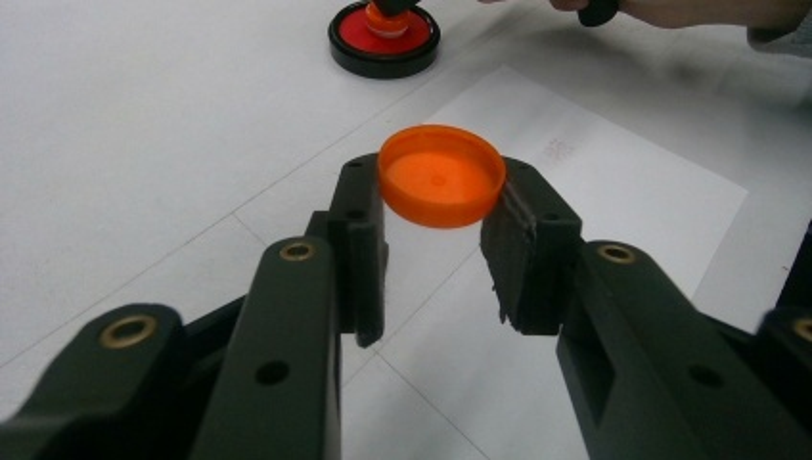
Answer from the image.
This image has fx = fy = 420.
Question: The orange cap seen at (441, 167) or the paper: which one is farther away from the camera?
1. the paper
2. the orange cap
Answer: 1

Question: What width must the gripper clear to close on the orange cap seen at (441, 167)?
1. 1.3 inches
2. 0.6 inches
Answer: 1

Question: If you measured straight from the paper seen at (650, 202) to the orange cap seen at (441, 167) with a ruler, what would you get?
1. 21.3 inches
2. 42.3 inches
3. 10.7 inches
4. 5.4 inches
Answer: 4

